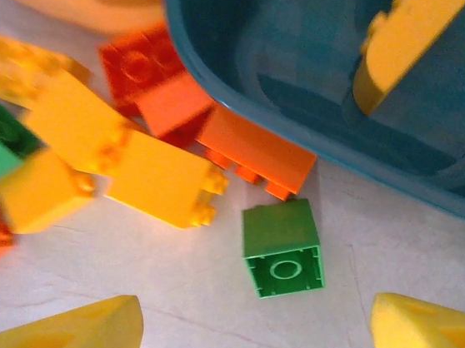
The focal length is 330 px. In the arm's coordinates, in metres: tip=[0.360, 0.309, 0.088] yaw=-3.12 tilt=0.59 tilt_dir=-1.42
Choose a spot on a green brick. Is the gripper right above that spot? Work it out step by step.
Green brick: at (282, 257)
Where the gripper would land: (266, 281)
Error right in the picture ≈ 0.007 m
Error up in the picture ≈ 0.012 m
Picture right, in the arm's axes = (cos(yaw), sin(yaw)) = (cos(-3.12), sin(-3.12)) = (-1.000, -0.022)
Picture up, in the arm's axes = (-sin(yaw), cos(yaw)) = (0.022, -1.000)
Move = error right × picture right + error up × picture up = 0.007 × (-1.000, -0.022) + 0.012 × (0.022, -1.000) = (-0.007, -0.012) m
Goal = tip + move = (0.360, 0.309) + (-0.007, -0.012) = (0.353, 0.297) m
Length of the move = √((-0.007)² + (-0.012)²) = 0.014 m
Lined up (within 0.02 m)? 0.014 < 0.02, so yes
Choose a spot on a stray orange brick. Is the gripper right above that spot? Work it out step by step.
Stray orange brick: at (232, 139)
Where the gripper would land: (266, 281)
Error right in the picture ≈ -0.012 m
Error up in the picture ≈ 0.061 m
Picture right, in the arm's axes = (cos(yaw), sin(yaw)) = (cos(-3.12), sin(-3.12)) = (-1.000, -0.022)
Picture up, in the arm's axes = (-sin(yaw), cos(yaw)) = (0.022, -1.000)
Move = error right × picture right + error up × picture up = -0.012 × (-1.000, -0.022) + 0.061 × (0.022, -1.000) = (0.013, -0.061) m
Goal = tip + move = (0.360, 0.309) + (0.013, -0.061) = (0.373, 0.248) m
Length of the move = √(0.013² + (-0.061)²) = 0.062 m
Lined up (within 0.02 m)? 0.062 ≥ 0.02, so no
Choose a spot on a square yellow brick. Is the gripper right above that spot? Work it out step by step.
Square yellow brick: at (43, 191)
Where the gripper would land: (266, 281)
Error right in the picture ≈ -0.111 m
Error up in the picture ≈ 0.044 m
Picture right, in the arm's axes = (cos(yaw), sin(yaw)) = (cos(-3.12), sin(-3.12)) = (-1.000, -0.022)
Picture up, in the arm's axes = (-sin(yaw), cos(yaw)) = (0.022, -1.000)
Move = error right × picture right + error up × picture up = -0.111 × (-1.000, -0.022) + 0.044 × (0.022, -1.000) = (0.112, -0.042) m
Goal = tip + move = (0.360, 0.309) + (0.112, -0.042) = (0.472, 0.267) m
Length of the move = √(0.112² + (-0.042)²) = 0.120 m
Lined up (within 0.02 m)? 0.120 ≥ 0.02, so no
